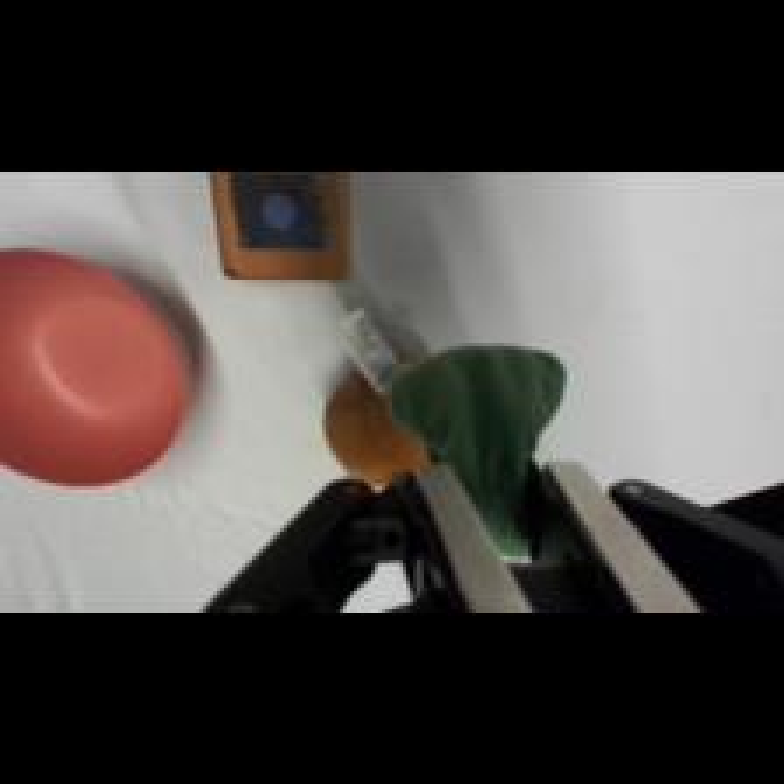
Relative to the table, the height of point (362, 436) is 0.07m.
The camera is 0.35m above the table.
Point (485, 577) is 0.29m above the table.
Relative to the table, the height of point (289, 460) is 0.00m.
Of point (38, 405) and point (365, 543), point (365, 543) is higher.
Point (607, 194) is 0.00m above the table.
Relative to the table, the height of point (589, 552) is 0.28m.
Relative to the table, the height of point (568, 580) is 0.28m.
